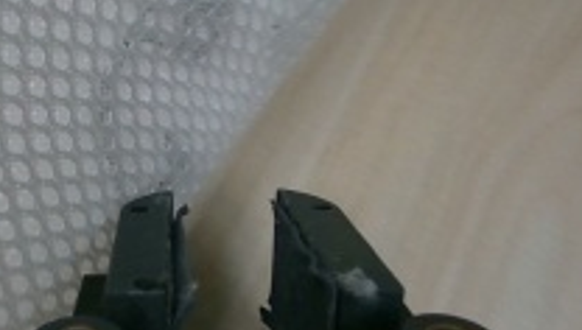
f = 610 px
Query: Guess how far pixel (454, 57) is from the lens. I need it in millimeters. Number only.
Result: 151
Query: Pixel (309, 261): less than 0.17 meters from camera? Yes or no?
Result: Yes.
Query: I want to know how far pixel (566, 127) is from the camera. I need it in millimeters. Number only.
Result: 150
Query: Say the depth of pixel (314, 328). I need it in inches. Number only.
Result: 3.1
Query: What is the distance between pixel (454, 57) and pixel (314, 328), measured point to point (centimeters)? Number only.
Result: 9.3
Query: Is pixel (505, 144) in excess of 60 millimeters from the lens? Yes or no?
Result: Yes.
